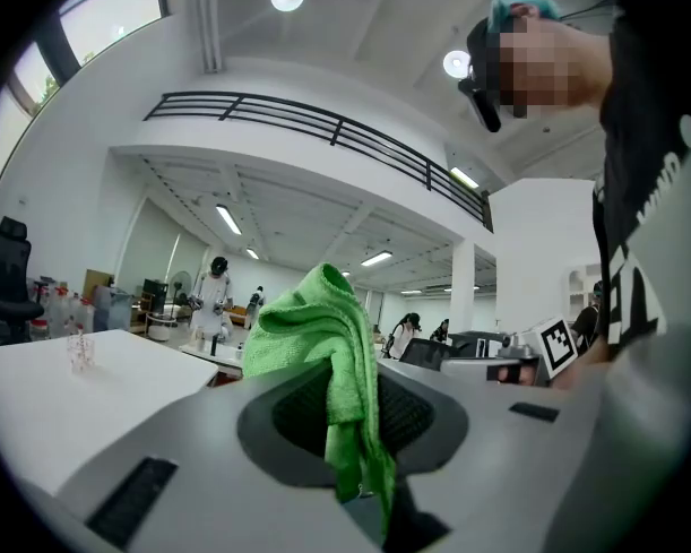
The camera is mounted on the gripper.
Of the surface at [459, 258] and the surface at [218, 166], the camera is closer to the surface at [218, 166].
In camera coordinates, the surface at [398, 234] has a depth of 3.1 m.
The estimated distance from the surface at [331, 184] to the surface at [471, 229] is 2.2 m.
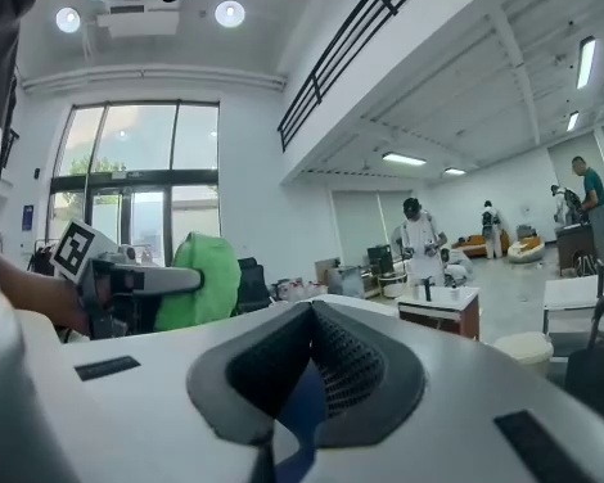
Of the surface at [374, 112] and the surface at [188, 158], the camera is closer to the surface at [374, 112].
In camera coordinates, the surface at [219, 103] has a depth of 3.7 m.
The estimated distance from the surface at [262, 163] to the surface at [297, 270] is 2.3 m.
